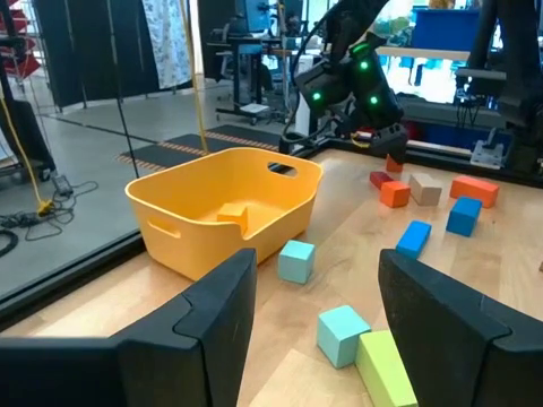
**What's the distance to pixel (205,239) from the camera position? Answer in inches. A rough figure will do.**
Approx. 13 inches

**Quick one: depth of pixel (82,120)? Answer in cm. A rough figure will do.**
Approx. 471 centimetres

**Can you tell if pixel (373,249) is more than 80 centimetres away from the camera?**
No

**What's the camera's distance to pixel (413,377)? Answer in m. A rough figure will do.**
Approx. 0.08 metres

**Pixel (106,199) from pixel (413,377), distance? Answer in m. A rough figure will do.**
Approx. 2.86 metres

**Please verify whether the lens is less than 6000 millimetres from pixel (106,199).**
Yes

